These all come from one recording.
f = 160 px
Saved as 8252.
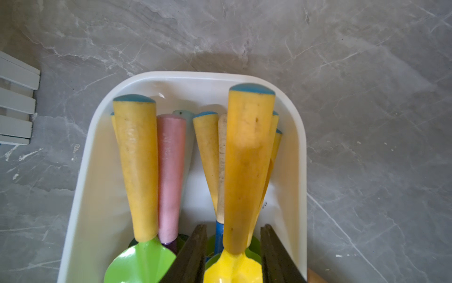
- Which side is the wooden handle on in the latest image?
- left
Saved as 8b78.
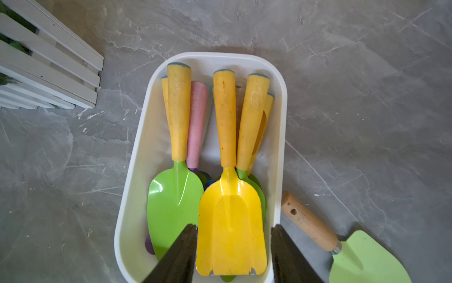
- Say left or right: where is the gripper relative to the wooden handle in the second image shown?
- left
